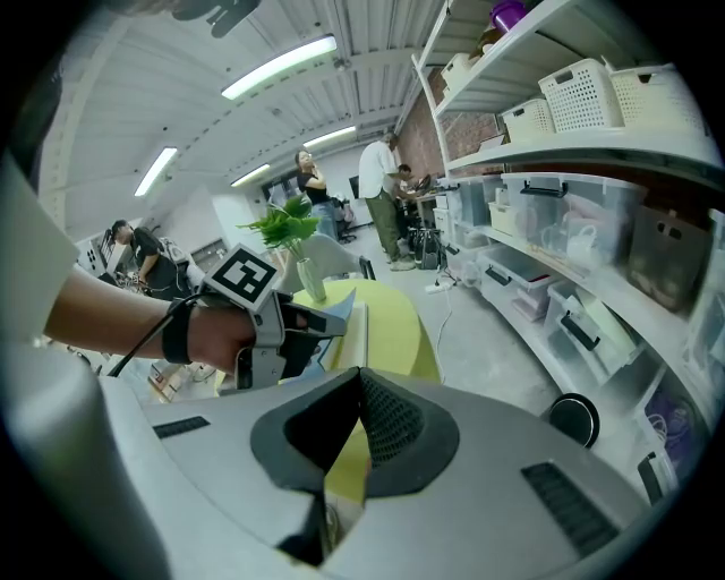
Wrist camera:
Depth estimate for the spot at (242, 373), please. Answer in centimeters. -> 14.2 cm
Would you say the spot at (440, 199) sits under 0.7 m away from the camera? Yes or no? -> No
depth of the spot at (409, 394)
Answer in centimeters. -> 6.4 cm
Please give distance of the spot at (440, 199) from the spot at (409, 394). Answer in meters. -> 2.140 m
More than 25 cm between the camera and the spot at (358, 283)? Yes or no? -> Yes
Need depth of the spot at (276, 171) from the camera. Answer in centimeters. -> 419.3 cm
